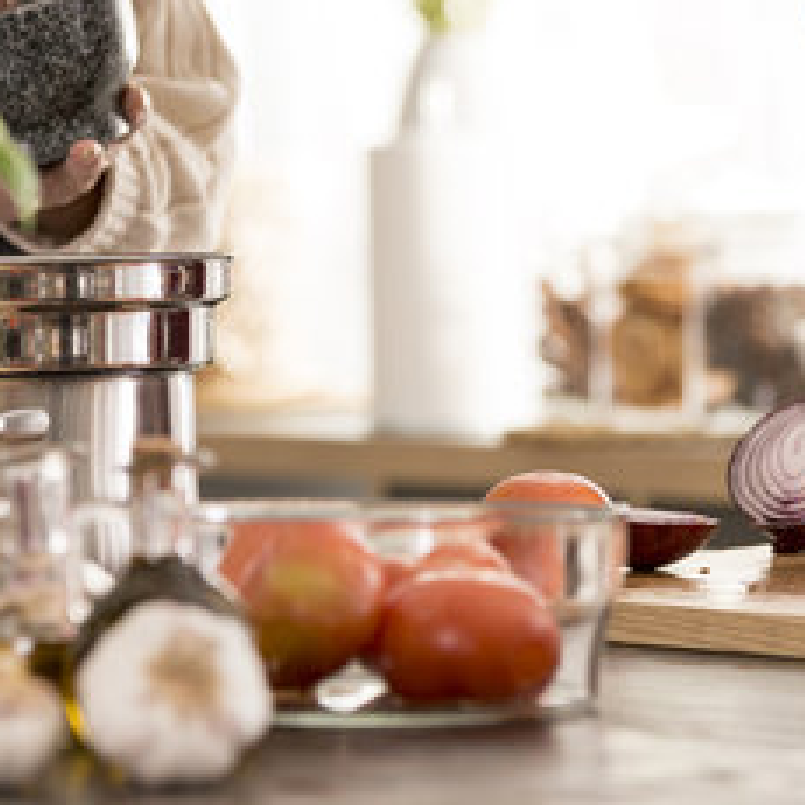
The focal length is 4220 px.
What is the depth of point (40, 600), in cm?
145.4
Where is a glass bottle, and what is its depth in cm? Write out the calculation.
Location: (148, 551)
Endpoints: (78, 733), (183, 453)
Size in pixels = √((183 − 78)² + (733 − 453)²) = 299 px
Actual size ≈ 10.1 cm
Distance = focal length × actual size ÷ size in pixels = 4220 × 10.1 ÷ 299 = 142.5 cm
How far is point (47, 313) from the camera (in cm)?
186.2
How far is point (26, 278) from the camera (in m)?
1.846
